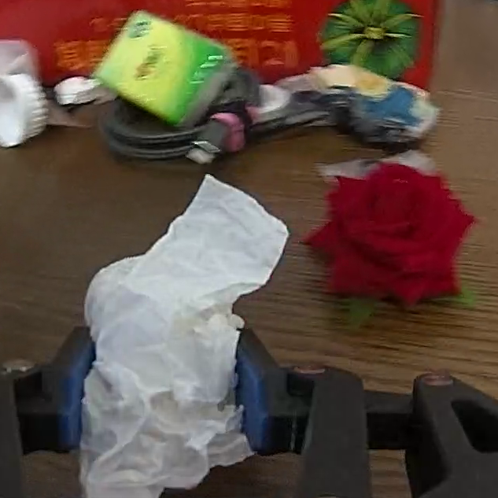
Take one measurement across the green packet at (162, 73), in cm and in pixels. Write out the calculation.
True size ~ 5.0 cm
Edges: (143, 110), (187, 29)
Size in pixels = sqrt((187 - 143)**2 + (110 - 29)**2) = 92 px
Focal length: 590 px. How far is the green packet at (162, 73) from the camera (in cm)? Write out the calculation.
Depth = focal length * true size / size in pixels = 590 * 5.0 / 92 = 32.1 cm
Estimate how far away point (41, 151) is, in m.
0.31
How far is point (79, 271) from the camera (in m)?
0.23
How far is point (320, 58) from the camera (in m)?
0.32
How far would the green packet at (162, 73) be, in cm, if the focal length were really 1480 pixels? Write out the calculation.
Depth = focal length * true size / size in pixels = 1480 * 5.0 / 92 = 80.4 cm
